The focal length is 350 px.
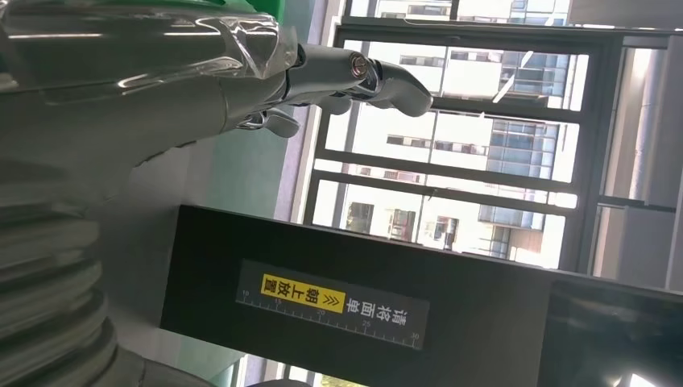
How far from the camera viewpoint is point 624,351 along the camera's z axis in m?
0.306

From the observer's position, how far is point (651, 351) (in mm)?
302

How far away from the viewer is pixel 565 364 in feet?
1.026
